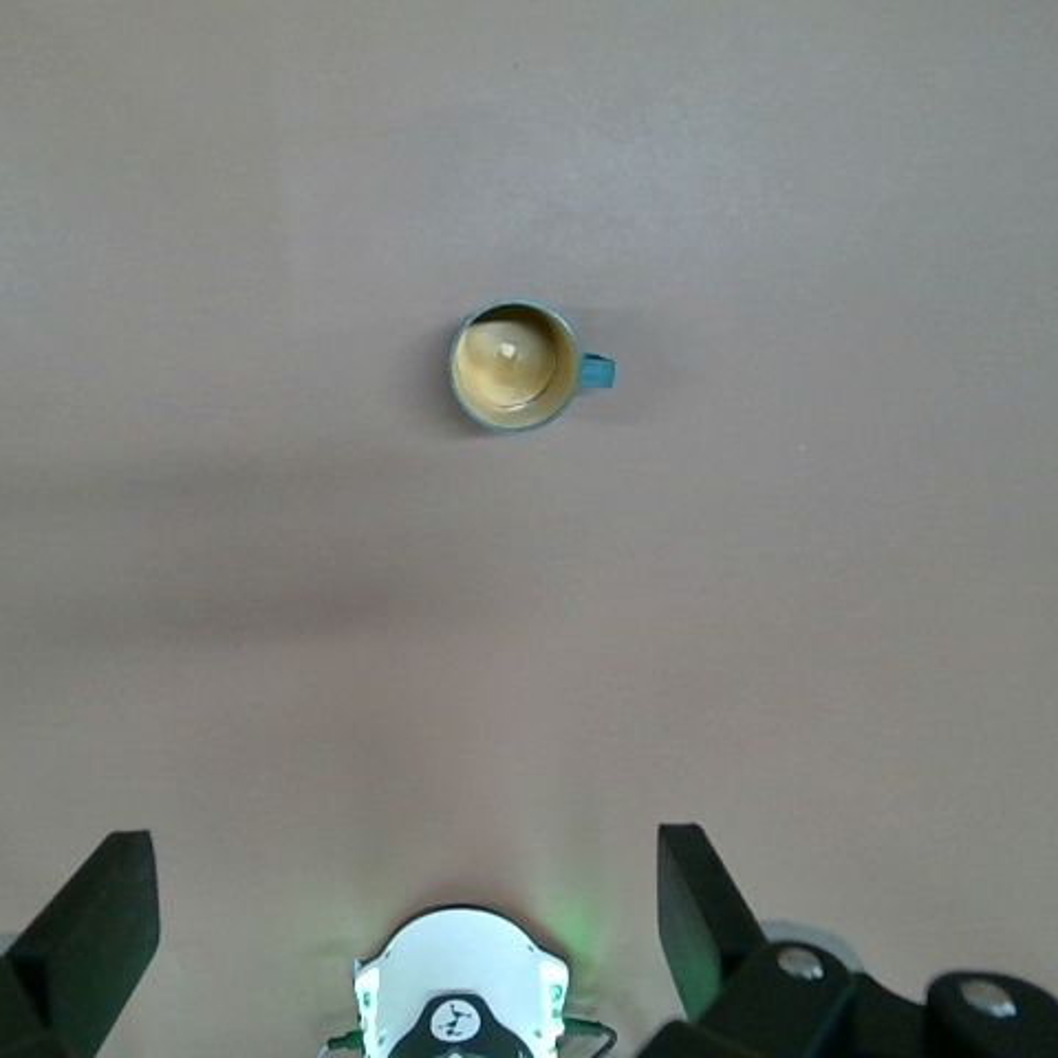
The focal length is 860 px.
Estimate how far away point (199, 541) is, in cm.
65.2
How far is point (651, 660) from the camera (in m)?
0.675
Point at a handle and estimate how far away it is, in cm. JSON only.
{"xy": [598, 369], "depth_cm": 59.1}
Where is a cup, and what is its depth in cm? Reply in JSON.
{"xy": [519, 369], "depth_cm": 60.8}
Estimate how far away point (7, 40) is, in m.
0.560
